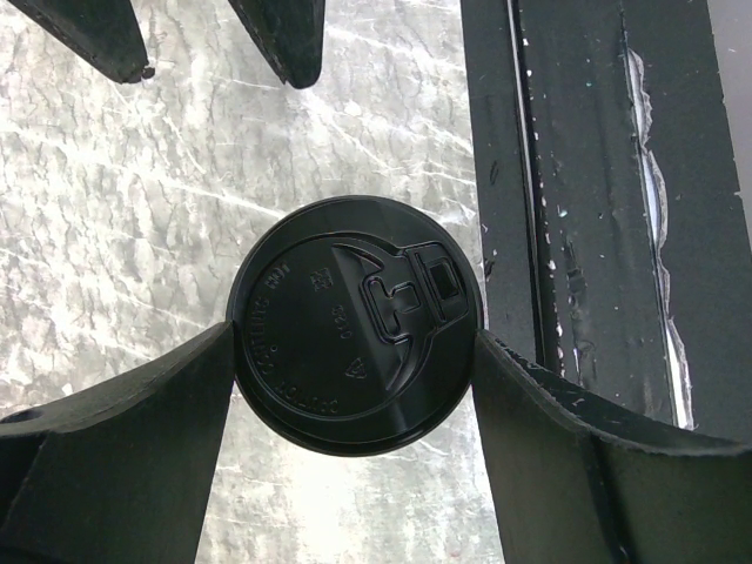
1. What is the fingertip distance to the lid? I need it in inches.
0.4 inches
